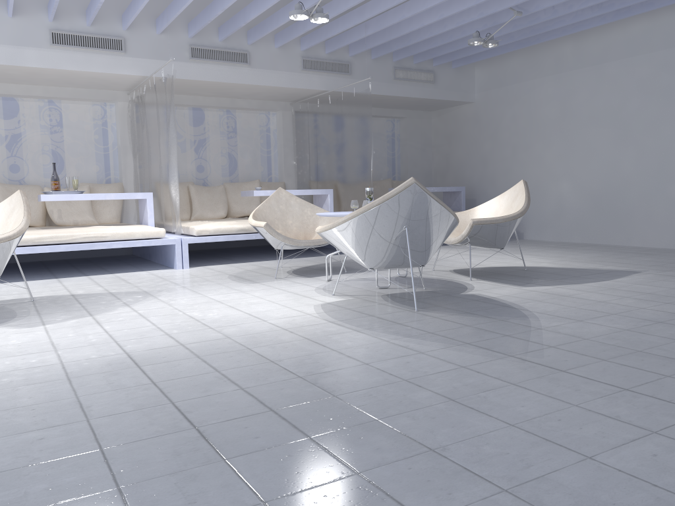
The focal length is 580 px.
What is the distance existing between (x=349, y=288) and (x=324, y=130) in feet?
12.4

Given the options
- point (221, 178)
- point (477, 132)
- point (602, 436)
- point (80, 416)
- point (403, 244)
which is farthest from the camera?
point (477, 132)

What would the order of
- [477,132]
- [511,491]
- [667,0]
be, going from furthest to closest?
1. [477,132]
2. [667,0]
3. [511,491]

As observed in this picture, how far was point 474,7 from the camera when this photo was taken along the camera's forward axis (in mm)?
6083

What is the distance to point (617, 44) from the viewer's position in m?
6.71

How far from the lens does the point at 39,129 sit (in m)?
6.87

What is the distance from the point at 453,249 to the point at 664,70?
2945 millimetres

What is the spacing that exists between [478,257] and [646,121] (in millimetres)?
2563

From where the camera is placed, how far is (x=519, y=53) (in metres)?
7.93

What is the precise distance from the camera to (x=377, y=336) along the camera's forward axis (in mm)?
2753

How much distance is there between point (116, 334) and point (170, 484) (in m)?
1.73

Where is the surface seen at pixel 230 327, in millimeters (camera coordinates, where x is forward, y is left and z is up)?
(3033, 556, -385)

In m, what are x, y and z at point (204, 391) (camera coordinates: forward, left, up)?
(2.03, 0.46, -0.48)

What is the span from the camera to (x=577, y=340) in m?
2.59

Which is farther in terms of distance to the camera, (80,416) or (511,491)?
(80,416)

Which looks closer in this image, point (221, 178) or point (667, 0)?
point (667, 0)

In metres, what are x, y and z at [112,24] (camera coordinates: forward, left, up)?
(6.08, 2.34, 2.38)

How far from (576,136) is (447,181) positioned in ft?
7.96

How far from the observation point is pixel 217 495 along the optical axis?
4.31 feet

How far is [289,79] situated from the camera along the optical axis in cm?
715

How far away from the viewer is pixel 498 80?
326 inches

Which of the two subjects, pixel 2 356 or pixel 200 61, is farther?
pixel 200 61

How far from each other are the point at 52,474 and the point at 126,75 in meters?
5.60
